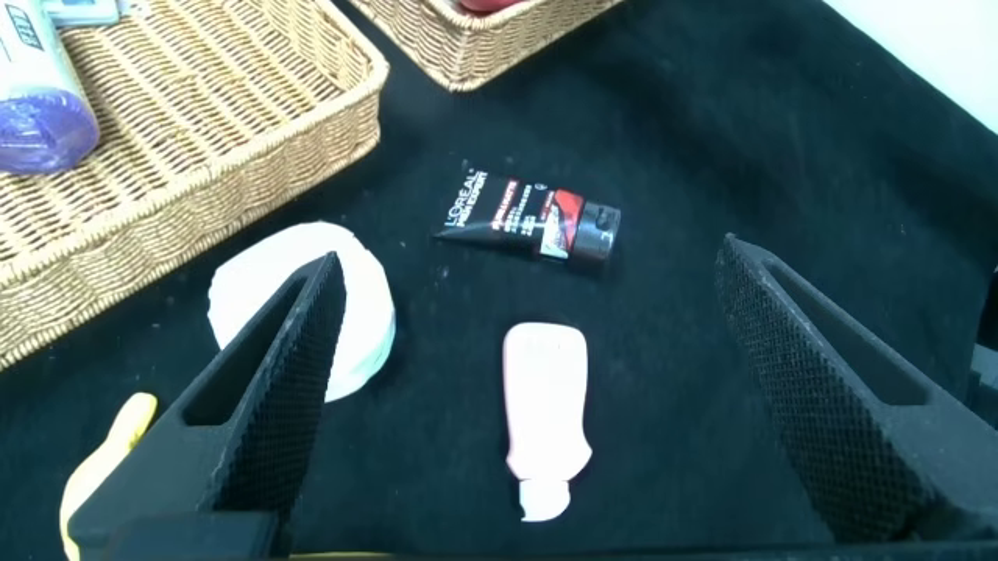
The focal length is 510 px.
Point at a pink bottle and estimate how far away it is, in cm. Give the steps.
Position in the image: (545, 396)
Edges: (543, 323), (551, 520)
Span in the image = √((551 − 543)² + (520 − 323)²) = 197 px
Actual span ≈ 11.4 cm
Depth = focal length × actual span ÷ span in the image = 510 × 11.4 ÷ 197 = 29.5 cm
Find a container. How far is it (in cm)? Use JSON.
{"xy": [367, 312], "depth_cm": 29.1}
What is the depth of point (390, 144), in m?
0.390
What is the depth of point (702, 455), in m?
0.340
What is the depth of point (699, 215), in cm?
43.7
